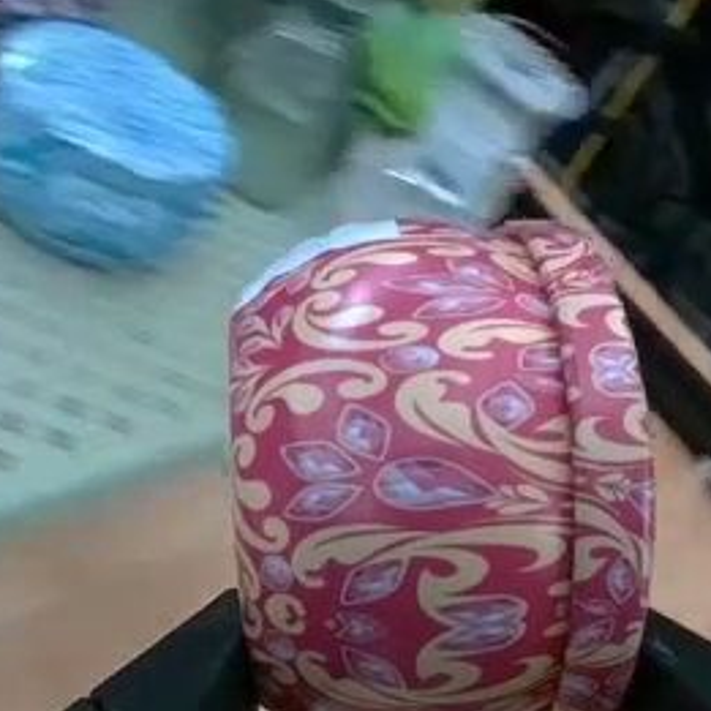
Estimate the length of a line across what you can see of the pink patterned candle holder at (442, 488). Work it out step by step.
Physical size: about 4.0 cm
Edges: (232, 497), (651, 484)
Size in pixels = sqrt((651 - 232)^2 + (497 - 484)^2) = 419 px
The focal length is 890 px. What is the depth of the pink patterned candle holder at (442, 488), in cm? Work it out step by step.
Depth = focal length * physical size / size in pixels = 890 * 4.0 / 419 = 8.5 cm
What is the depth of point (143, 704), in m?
0.07
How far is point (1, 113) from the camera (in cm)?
21.8
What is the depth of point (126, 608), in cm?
34.9
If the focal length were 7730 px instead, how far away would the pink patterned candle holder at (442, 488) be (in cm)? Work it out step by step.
Depth = focal length * physical size / size in pixels = 7730 * 4.0 / 419 = 73.8 cm
